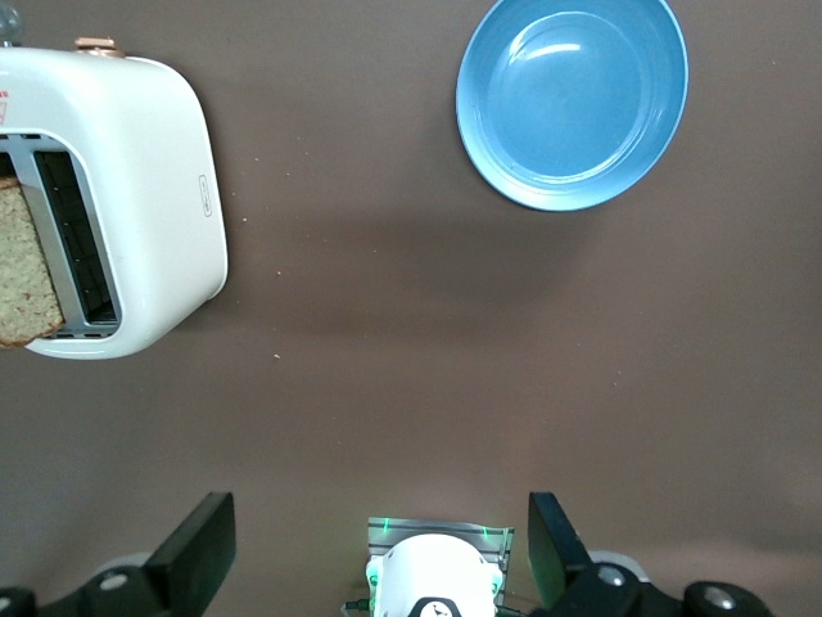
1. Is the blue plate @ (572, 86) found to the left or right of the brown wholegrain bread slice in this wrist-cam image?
right
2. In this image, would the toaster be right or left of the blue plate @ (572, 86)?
left
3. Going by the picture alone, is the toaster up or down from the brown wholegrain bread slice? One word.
up
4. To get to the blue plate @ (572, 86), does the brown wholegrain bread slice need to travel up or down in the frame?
up
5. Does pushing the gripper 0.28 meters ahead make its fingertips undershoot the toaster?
no
